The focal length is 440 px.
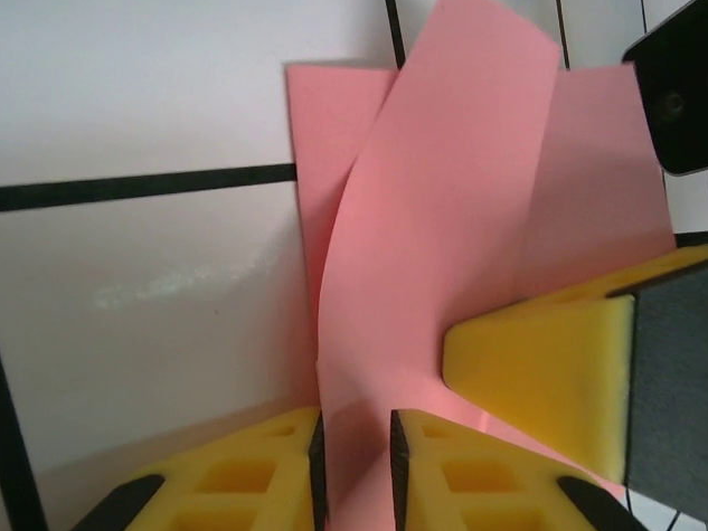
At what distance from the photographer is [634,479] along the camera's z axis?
7.8 cm

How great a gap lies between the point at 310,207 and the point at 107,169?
40mm

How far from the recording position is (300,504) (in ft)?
0.215

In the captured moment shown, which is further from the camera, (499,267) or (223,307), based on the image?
(499,267)

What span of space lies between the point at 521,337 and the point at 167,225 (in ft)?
0.241

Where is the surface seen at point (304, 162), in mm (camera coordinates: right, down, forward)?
(-11, -23, 99)

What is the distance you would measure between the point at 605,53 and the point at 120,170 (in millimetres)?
221

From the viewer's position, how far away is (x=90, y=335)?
0.072 meters

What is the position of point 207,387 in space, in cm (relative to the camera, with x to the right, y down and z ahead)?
(-2.8, 2.3, 8.4)

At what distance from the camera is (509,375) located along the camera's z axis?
0.308ft

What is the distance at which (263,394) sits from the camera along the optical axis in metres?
0.091

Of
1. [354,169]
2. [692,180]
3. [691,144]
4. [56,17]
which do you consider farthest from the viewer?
[692,180]

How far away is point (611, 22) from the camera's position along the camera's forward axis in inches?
8.29

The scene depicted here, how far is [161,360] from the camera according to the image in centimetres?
7.9

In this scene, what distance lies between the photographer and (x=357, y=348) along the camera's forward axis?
4.01 inches

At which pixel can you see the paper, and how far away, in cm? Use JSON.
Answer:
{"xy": [445, 220], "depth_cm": 11.4}

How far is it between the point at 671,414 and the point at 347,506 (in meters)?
0.067

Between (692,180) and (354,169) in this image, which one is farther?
(692,180)
